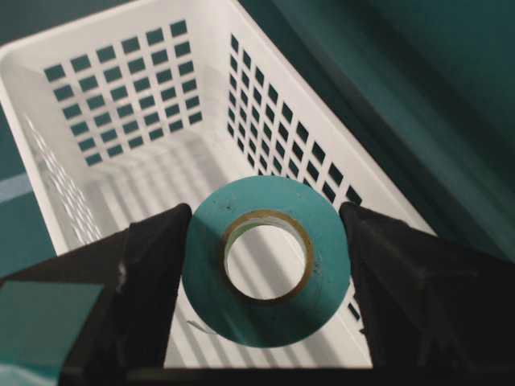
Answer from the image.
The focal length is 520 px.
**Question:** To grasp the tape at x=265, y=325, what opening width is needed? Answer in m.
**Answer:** 0.045 m.

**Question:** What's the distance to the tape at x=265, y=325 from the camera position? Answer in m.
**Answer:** 0.138 m.

